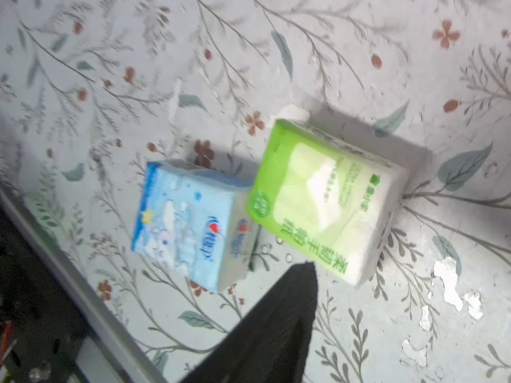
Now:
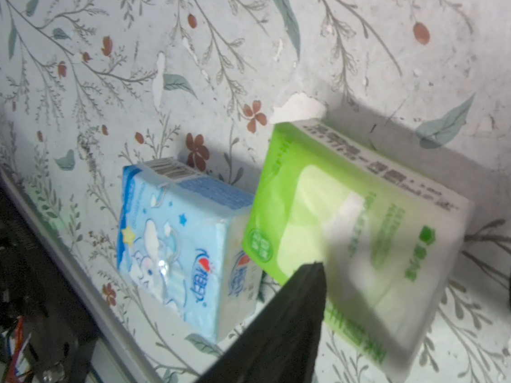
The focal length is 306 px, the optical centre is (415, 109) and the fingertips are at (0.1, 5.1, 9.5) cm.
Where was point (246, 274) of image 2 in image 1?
[243, 240]
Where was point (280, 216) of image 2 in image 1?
[276, 182]
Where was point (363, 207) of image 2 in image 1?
[334, 166]
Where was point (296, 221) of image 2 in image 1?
[288, 182]
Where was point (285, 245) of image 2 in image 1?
[279, 202]
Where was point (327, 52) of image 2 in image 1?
[312, 75]
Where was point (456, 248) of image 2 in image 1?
[395, 193]
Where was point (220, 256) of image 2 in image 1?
[226, 221]
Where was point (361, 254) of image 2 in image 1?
[332, 198]
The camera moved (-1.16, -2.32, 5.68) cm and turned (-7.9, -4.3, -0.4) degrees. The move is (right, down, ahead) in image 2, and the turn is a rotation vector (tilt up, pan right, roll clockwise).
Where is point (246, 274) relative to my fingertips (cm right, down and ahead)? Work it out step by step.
In image 1: (243, 240)
Lens distortion: small
Corrected for the turn = (243, 240) rotated by (7.9, 4.3, 0.4) degrees = (278, 188)
Shift in y = 188 - 274 = -86 px
Pixels from centre = 188 - 109 = 79 px
Depth = (focal length * move down - pixels from centre * move ahead) / shift = (306 * (-2.32) - 79 * 5.68) / (-86) = (-709.92 - 448.72) / (-86) = -1158.64 / (-86) = 13.5 cm
Right of the camera ~ -7.5 cm
Down from the camera ~ 6.8 cm
Offset = (right, down, depth) - fingertips = (-7.5, 6.8, 13.5) - (0.1, 5.1, 9.5) = (-7.6, 1.7, 4.0) cm
If I closed now, would that point be between the fingertips? no
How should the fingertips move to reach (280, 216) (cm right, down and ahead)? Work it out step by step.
In image 1: (276, 182)
Lens distortion: small
Corrected for the turn = (276, 182) rotated by (7.9, 4.3, 0.4) degrees = (305, 136)
Shift in y = 136 - 216 = -80 px
Pixels from centre = 136 - 109 = 27 px
Depth = (focal length * move down - pixels from centre * move ahead) / shift = (306 * (-2.32) - 27 * 5.68) / (-80) = (-709.92 - 153.36) / (-80) = -863.28 / (-80) = 10.8 cm
Right of the camera ~ -4.8 cm
Down from the camera ~ 3.5 cm
Offset = (right, down, depth) - fingertips = (-4.8, 3.5, 10.8) - (0.1, 5.1, 9.5) = (-4.9, -1.6, 1.3) cm
If I closed now, would that point be between the fingertips? no
